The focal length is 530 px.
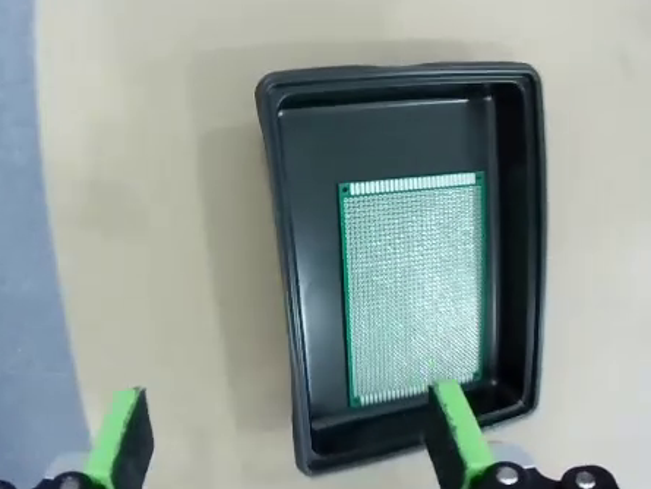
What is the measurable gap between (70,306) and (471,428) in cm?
19.1

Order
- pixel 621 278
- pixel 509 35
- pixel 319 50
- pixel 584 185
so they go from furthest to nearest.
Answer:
pixel 621 278, pixel 584 185, pixel 509 35, pixel 319 50

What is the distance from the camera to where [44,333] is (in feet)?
3.437

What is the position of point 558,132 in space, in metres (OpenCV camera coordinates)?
(0.133, -0.062, 0.276)

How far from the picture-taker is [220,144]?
0.230m

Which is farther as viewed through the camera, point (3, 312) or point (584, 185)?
point (3, 312)

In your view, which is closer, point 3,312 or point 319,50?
point 319,50

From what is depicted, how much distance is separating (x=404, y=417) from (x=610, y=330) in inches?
6.30

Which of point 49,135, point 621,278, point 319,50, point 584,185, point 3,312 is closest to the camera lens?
point 49,135

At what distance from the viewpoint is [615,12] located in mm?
272

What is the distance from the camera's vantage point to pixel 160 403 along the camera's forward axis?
0.249 meters

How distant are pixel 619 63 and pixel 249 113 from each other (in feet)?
0.753

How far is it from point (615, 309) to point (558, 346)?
52mm

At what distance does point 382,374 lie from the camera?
0.903 feet

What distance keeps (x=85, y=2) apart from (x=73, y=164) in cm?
7.4

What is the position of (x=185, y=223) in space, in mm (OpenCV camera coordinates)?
(-64, -10, 233)

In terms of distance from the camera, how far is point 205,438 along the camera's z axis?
0.851 feet

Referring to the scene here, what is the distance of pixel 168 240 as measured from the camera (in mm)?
233

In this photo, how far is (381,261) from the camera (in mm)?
261

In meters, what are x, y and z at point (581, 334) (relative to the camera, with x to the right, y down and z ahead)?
(0.166, 0.058, 0.311)

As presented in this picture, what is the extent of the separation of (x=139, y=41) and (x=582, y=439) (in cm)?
37.6

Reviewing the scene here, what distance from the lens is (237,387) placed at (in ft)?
0.845

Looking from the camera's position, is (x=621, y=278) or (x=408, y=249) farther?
(x=621, y=278)
